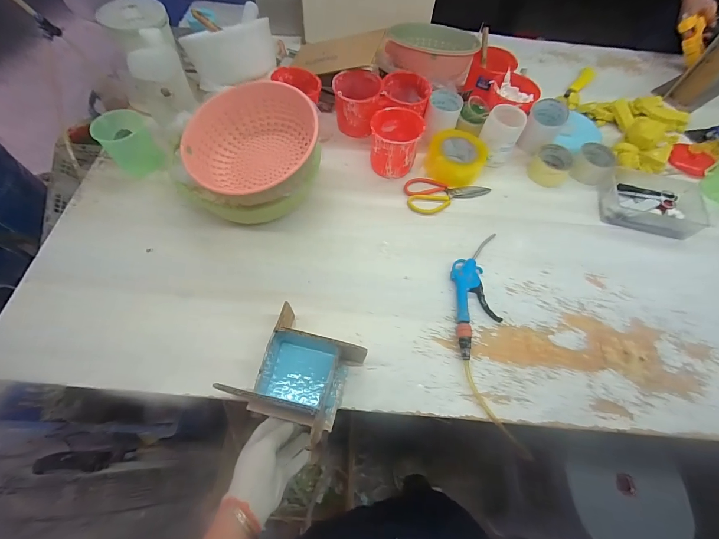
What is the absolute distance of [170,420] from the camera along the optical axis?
933mm

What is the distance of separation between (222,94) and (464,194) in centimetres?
54.2

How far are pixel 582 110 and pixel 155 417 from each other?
1.503m

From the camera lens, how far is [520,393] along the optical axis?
0.573 m

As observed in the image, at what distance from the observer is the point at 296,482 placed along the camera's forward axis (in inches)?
42.82

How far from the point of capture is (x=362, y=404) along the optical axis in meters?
0.564

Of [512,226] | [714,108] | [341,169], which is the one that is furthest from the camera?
[714,108]

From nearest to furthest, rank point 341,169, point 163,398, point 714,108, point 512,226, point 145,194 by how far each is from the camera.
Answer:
point 145,194
point 512,226
point 341,169
point 163,398
point 714,108

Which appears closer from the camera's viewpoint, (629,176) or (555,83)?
(629,176)

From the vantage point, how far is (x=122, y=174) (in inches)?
28.79

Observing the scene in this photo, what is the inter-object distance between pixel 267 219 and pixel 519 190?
0.592 metres

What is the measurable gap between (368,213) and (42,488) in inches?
50.86

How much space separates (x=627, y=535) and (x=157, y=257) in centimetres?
122.6

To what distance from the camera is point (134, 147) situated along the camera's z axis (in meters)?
0.725

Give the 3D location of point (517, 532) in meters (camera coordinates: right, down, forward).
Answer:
(0.484, 0.805, 1.007)

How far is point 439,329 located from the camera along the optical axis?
2.076 ft

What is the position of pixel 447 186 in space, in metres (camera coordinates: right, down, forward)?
(0.207, -0.195, 0.773)

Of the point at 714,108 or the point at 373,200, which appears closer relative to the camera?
the point at 373,200

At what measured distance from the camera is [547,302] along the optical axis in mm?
662

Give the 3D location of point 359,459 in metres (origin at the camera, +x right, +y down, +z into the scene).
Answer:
(-0.001, 0.710, 1.231)

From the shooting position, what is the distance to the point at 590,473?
811 millimetres

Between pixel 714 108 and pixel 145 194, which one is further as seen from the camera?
pixel 714 108

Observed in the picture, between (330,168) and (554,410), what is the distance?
2.209 ft
